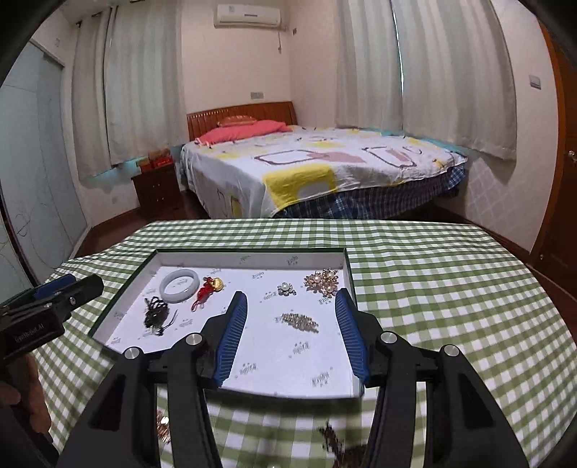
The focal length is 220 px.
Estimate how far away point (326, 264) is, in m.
0.316
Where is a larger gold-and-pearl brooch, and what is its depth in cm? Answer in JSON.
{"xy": [325, 283], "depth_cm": 28.8}
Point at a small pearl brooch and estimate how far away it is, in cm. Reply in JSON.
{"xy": [287, 288], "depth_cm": 28.7}
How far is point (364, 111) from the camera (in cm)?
158.6
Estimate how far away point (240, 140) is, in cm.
179.3
